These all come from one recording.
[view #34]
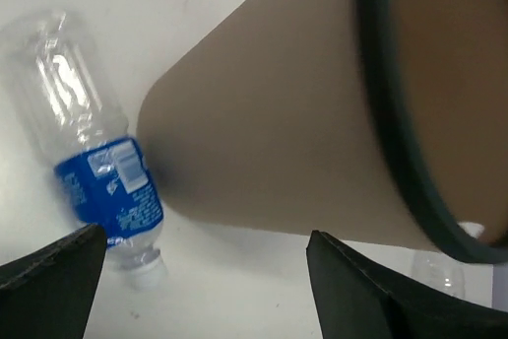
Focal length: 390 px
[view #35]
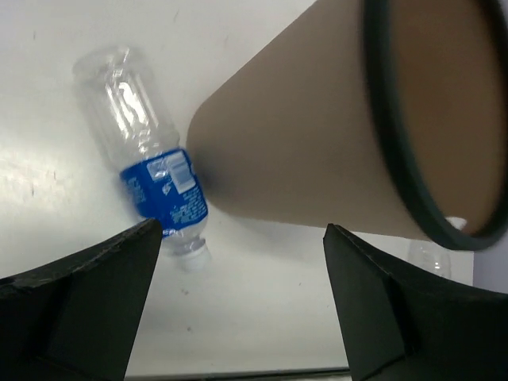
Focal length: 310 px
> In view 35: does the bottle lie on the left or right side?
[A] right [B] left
[B]
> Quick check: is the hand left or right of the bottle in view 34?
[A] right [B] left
[A]
